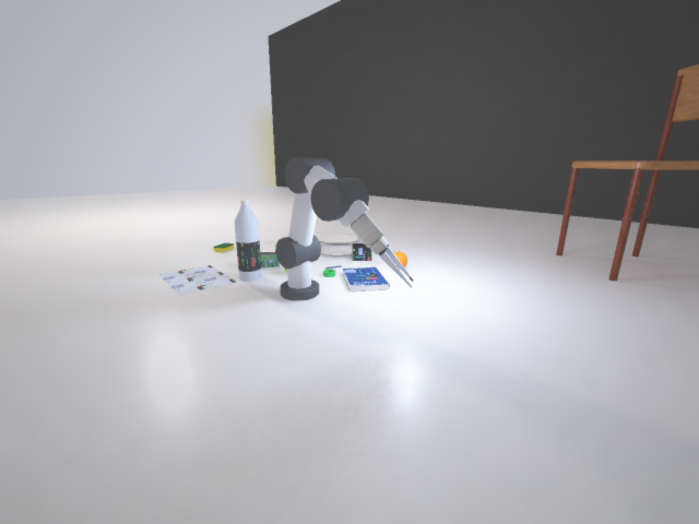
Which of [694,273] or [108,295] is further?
[694,273]

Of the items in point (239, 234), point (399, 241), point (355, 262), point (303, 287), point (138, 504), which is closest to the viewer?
point (138, 504)

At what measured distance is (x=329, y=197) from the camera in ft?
2.729

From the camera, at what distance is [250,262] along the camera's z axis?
4.265 ft

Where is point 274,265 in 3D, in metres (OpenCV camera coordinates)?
(-0.332, 0.017, 1.499)

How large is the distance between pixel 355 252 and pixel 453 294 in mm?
544

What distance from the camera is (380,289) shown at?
123.8 centimetres

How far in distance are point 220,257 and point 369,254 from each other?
0.731 meters

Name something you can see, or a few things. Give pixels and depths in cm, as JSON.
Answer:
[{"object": "book", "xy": [365, 280], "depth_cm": 127.5}, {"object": "bottle", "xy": [248, 243], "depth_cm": 127.8}]

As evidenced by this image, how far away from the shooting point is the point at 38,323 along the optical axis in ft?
3.180

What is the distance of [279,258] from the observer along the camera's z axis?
44.92 inches

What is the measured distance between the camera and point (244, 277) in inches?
51.83

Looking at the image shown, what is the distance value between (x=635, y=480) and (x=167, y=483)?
687mm

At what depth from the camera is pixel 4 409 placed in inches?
24.95

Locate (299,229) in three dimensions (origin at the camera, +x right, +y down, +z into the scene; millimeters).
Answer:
(-159, -103, 1080)

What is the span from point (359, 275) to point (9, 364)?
1.004m

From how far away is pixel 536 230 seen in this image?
234.3cm

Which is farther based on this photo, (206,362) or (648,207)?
(648,207)
